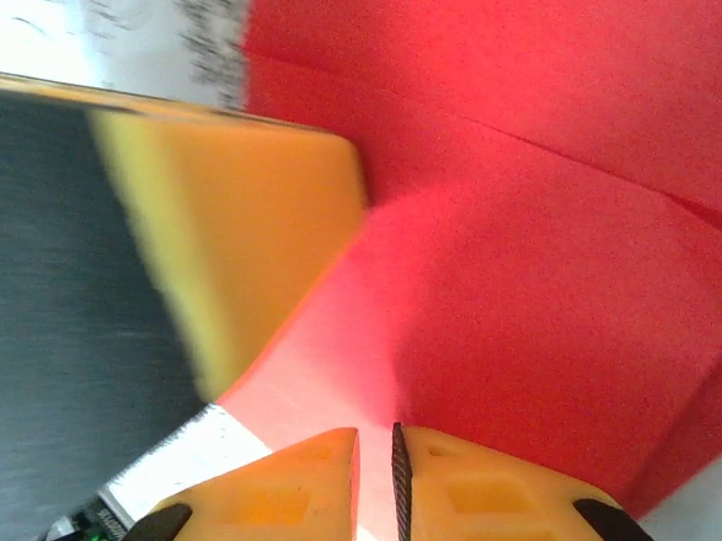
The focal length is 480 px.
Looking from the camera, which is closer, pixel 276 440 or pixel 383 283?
pixel 383 283

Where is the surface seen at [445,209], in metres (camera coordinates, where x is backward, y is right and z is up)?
(-0.074, 0.013, 0.009)

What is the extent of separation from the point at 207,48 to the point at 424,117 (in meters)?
0.05

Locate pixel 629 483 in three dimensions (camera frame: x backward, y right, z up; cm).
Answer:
(-7.0, 4.0, -3.2)

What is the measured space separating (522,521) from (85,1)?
0.495ft

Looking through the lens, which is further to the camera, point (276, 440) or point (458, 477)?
point (276, 440)

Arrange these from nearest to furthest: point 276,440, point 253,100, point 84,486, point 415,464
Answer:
point 84,486 < point 415,464 < point 253,100 < point 276,440

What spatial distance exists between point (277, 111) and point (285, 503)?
68mm

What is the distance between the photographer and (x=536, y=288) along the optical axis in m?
0.07

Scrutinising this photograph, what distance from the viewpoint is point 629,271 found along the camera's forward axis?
0.194 feet

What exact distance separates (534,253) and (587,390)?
2.2 centimetres

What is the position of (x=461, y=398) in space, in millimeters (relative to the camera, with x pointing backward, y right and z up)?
(-85, 18, -23)

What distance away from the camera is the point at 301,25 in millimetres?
80

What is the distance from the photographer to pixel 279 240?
2.37 inches

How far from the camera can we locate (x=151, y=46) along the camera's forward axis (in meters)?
0.11

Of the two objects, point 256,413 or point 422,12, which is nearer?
point 422,12

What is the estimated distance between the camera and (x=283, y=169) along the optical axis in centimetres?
6.1

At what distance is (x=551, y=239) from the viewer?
64mm

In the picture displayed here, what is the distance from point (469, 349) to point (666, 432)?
0.03 metres

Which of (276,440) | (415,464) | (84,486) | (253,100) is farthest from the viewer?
(276,440)

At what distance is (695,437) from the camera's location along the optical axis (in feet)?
0.20

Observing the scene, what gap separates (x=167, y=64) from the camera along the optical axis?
0.11 m

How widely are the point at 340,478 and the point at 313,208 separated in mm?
39
